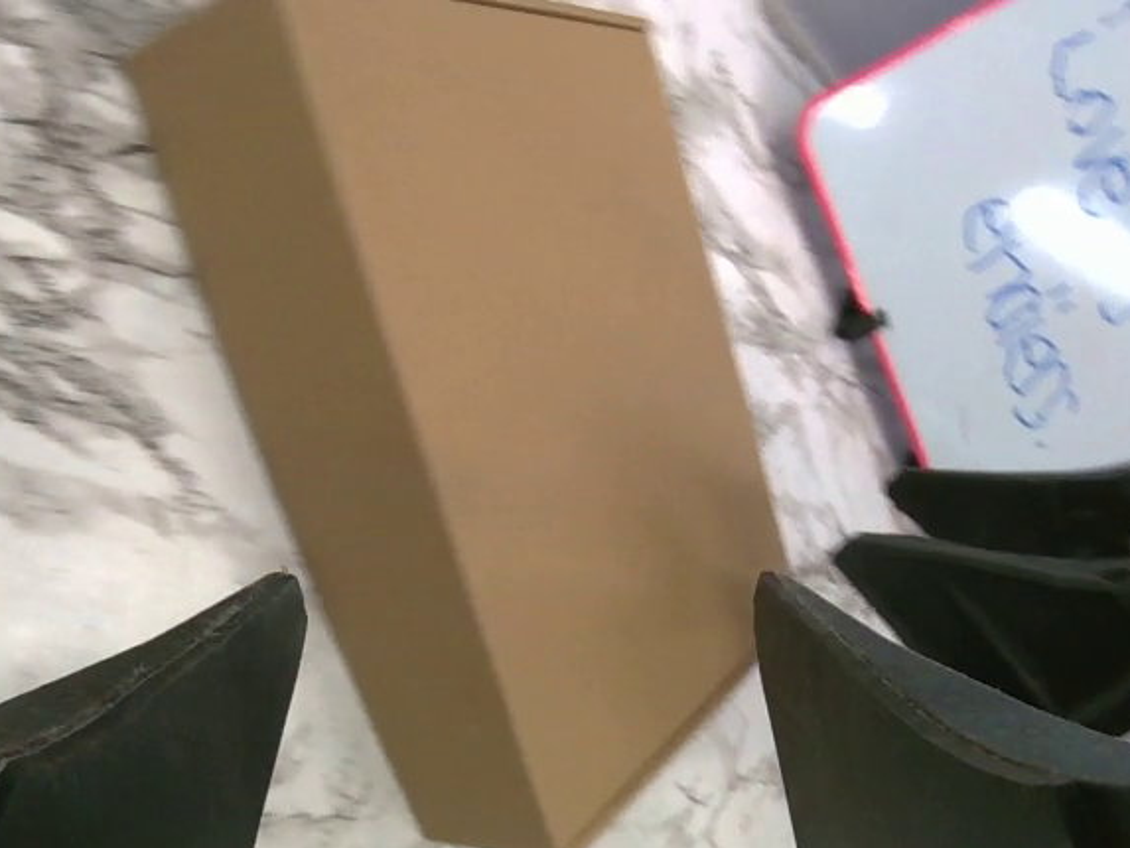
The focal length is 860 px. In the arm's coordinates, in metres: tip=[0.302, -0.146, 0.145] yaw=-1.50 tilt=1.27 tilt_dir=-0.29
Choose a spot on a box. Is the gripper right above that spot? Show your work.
Box: pixel (417, 146)
Going straight down, the gripper lands at: (173, 626)
Offset right in the image ≈ 0.023 m
Offset up in the image ≈ 0.132 m
Image right, in the arm's axes = (cos(yaw), sin(yaw)) = (cos(-1.50), sin(-1.50)) = (0.071, -0.997)
Image up, in the arm's axes = (-sin(yaw), cos(yaw)) = (0.997, 0.071)
Move = offset right × image right + offset up × image up = 0.023 × (0.071, -0.997) + 0.132 × (0.997, 0.071) = (0.133, -0.014) m
Target = tip + move = (0.302, -0.146) + (0.133, -0.014) = (0.435, -0.160) m
Distance to move = √(0.133² + (-0.014)²) = 0.134 m
Lined up (within 0.02 m)? 0.134 ≥ 0.02, so no
